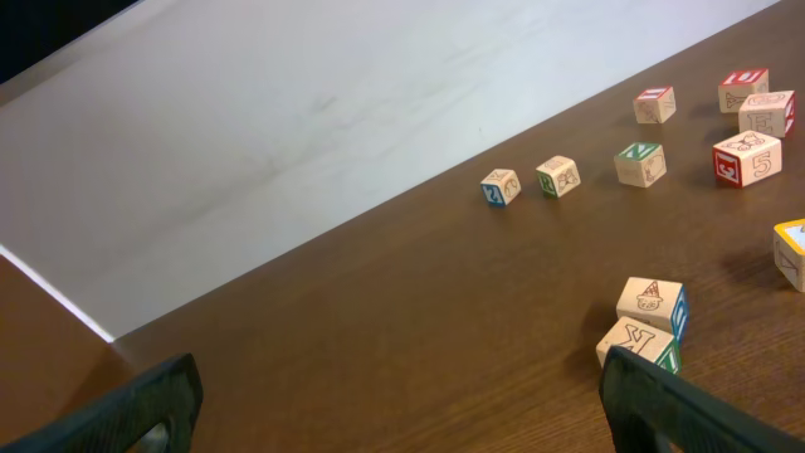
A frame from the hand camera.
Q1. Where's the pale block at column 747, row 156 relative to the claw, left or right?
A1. right

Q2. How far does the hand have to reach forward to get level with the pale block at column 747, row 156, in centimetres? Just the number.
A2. 23.7

